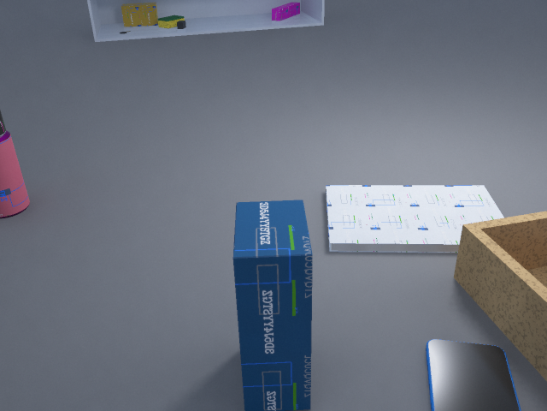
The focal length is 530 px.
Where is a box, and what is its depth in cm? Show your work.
Pixel: (273, 304)
Opposite edges: (237, 305), (311, 305)
Apparent span = 311 - 237 = 74 px
Physical span ≈ 5.9 cm
Depth = focal length * physical span / apparent span = 530 * 5.9 / 74 = 42.3 cm
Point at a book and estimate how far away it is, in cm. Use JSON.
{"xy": [403, 217], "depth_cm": 73.9}
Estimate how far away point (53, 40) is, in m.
1.902
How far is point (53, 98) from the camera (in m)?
1.300
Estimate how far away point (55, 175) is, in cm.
92.0
